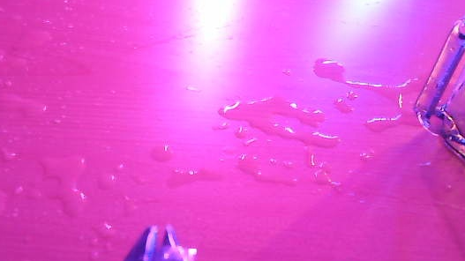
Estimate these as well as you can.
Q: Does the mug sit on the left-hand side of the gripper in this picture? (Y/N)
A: N
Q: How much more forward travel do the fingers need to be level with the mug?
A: roughly 174 mm
